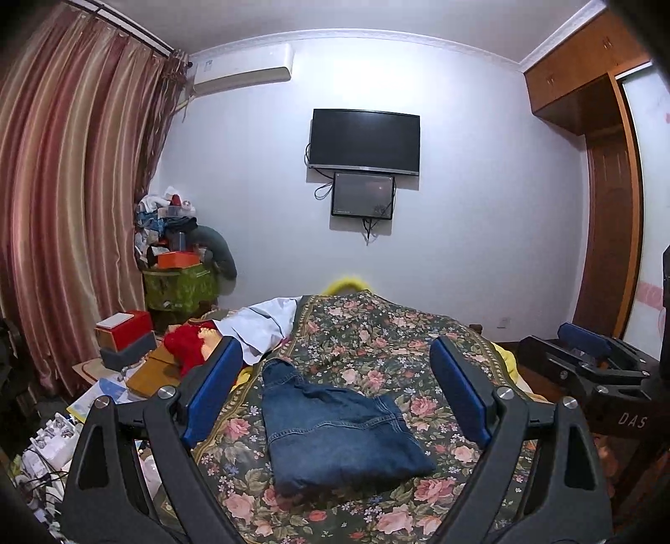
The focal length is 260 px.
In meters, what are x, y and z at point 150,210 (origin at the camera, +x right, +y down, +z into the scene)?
(-1.408, -0.448, 1.544)

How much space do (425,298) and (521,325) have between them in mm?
1008

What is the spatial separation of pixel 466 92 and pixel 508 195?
0.883m

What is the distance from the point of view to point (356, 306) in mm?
1028

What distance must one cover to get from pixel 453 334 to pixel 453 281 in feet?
3.363

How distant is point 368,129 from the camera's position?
1.557 m

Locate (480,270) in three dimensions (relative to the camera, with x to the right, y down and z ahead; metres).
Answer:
(1.097, 0.009, 1.736)

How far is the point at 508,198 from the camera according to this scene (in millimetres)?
1604

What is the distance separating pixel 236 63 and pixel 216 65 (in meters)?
0.200

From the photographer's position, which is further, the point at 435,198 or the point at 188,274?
the point at 435,198

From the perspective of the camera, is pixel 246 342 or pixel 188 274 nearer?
pixel 246 342

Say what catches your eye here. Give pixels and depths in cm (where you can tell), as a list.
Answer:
- white garment [268, 322]: 90.1 cm
- wardrobe [606, 209]
- red plush toy [188, 347]: 62.4 cm
- cluttered green box [180, 285]: 144.0 cm
- curtain [70, 209]
- floral bedspread [398, 347]: 77.6 cm

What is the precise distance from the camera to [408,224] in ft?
5.654

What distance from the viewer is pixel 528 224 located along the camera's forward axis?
1.620m

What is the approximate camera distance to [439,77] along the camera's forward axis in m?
1.471

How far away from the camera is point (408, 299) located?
1830 millimetres

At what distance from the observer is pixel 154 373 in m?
0.609
